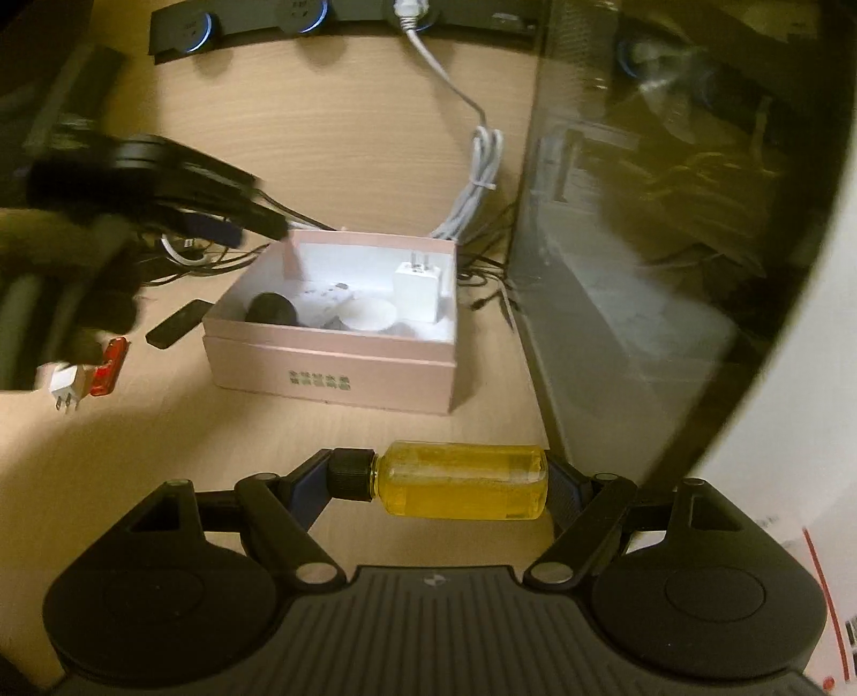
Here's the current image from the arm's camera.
Question: How wide is the white plug located at 415,281, for grasping purposes? I need it in inches. Roughly is fine.
Answer: 2 inches.

Question: Find the depth of the white plug located at 415,281.
[a] 15 inches
[b] 4 inches
[c] 8 inches
[d] 2 inches
Answer: a

Question: depth from camera for the box
[a] 21 inches
[b] 69 inches
[c] 11 inches
[d] 38 inches
Answer: c

